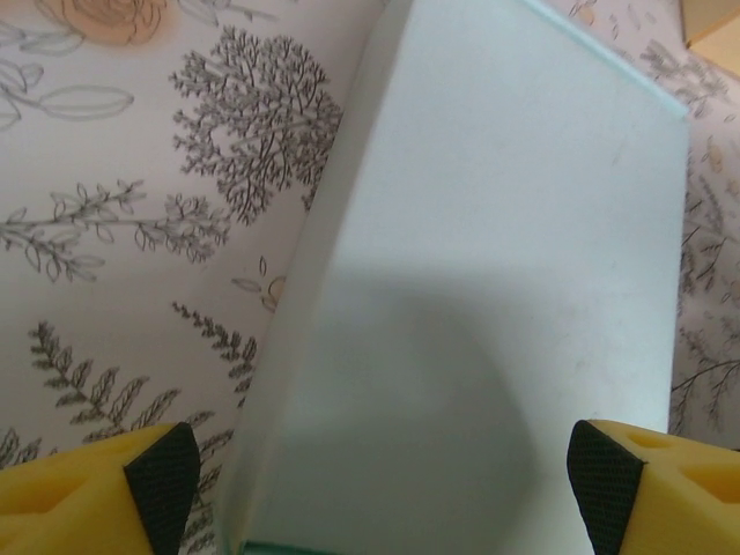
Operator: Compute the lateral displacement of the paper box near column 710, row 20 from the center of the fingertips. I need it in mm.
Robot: The left/right gap between the gripper fingers and the paper box near column 710, row 20 measures 164mm to the right.
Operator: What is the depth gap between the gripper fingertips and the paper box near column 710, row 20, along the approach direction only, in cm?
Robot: Looking down the gripper's axis, the fingertips are behind the paper box near column 710, row 20 by 18.6cm.
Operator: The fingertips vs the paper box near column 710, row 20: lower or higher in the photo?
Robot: In the photo, the fingertips appear lower than the paper box near column 710, row 20.
